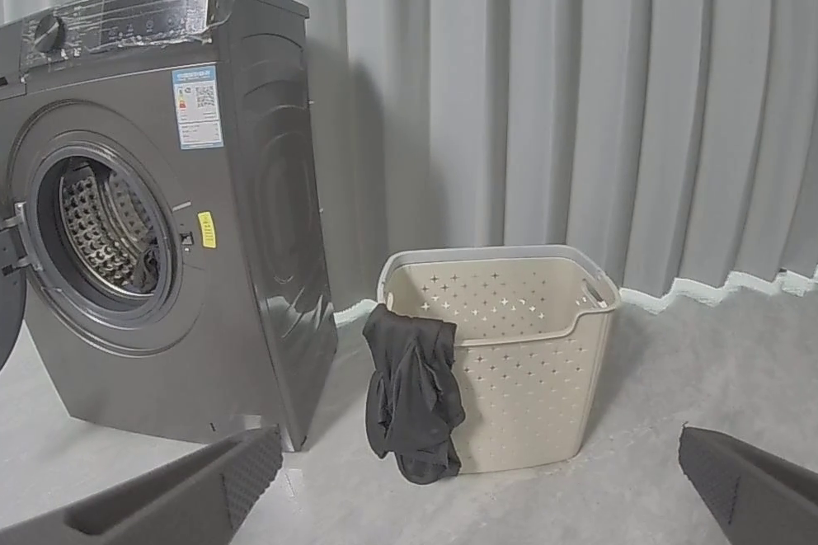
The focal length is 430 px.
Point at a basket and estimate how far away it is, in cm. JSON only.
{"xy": [512, 344], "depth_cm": 63.6}
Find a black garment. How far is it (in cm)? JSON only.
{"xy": [411, 391], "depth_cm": 57.3}
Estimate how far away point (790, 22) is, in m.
1.041
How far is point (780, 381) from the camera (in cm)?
90.8
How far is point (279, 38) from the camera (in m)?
0.698
